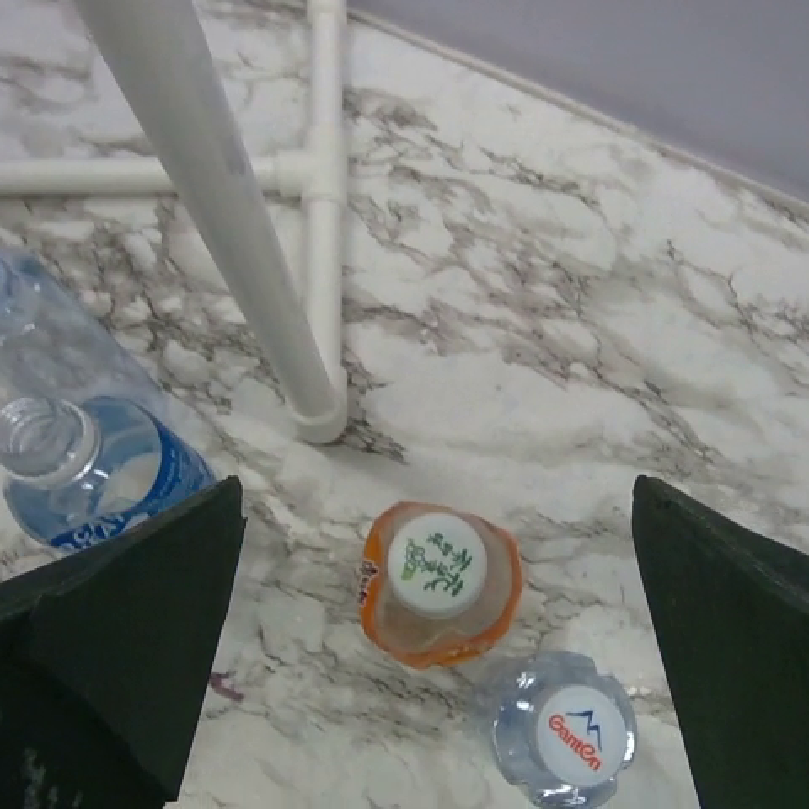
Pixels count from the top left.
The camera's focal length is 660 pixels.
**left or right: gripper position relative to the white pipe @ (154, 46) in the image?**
Right

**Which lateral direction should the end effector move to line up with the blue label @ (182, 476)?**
Left

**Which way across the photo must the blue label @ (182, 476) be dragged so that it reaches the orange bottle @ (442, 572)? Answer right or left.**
Right

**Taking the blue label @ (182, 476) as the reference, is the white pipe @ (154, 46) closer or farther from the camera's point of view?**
Closer

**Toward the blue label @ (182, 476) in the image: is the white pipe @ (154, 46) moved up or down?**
Down

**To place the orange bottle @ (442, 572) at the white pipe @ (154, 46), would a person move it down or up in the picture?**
Up

